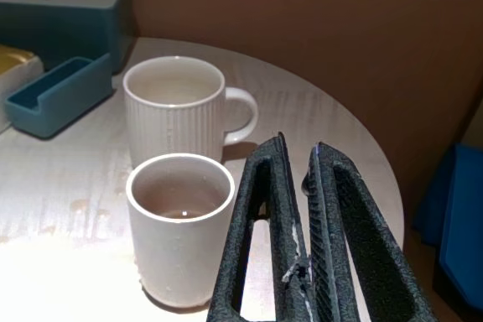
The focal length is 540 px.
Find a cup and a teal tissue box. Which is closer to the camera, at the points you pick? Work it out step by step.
Cup: at (172, 80), depth ~ 54.1 cm
Teal tissue box: at (56, 13), depth ~ 63.1 cm
Depths: 54.1 < 63.1
Answer: cup
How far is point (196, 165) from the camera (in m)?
0.390
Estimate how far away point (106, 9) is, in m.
0.629
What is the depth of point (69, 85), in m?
0.569
